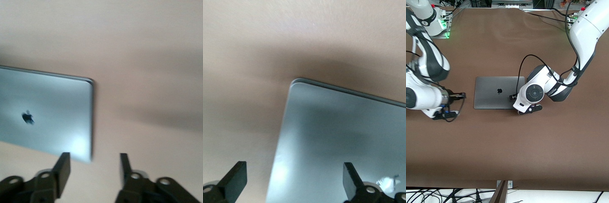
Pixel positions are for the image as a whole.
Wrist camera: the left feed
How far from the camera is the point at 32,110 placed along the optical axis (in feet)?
1.20

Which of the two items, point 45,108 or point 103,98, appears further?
point 45,108

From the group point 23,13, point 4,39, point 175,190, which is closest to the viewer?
point 175,190

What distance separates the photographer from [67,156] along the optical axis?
15.1 cm

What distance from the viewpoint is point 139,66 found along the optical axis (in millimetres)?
274

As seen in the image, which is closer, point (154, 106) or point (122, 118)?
point (154, 106)

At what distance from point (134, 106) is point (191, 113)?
0.10m

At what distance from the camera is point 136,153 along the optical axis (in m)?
0.35

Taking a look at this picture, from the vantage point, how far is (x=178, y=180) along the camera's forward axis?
35.2 centimetres

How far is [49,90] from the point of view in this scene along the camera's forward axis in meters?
0.33

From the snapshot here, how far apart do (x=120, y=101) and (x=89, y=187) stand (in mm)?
276

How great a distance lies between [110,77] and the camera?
295mm

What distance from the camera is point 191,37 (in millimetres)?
237

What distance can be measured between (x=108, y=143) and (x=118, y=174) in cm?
9.4

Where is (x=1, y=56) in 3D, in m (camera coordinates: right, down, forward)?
(-0.205, -0.091, 0.338)

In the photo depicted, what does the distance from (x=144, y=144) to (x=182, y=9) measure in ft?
0.81

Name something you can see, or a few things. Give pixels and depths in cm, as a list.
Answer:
- laptop (33,114): 36.9 cm

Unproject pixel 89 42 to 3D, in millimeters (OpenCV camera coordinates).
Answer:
(-21, -101, 279)
